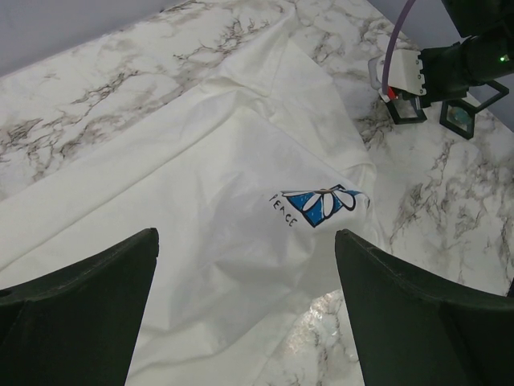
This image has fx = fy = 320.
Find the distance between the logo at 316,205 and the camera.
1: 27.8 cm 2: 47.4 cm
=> 1
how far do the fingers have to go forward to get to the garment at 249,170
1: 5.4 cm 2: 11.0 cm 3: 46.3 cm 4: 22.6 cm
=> 4
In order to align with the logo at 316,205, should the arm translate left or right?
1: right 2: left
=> 1
